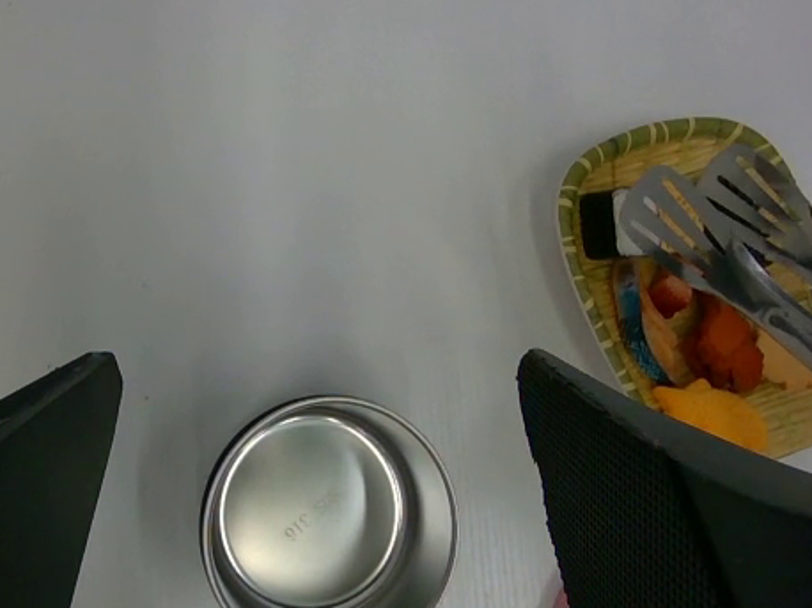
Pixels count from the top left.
Query: What's the distance between the gripper's fingertips and the woven tray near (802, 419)?
(a) 10.5 cm
(b) 5.5 cm
(c) 20.2 cm
(d) 38.7 cm
Result: d
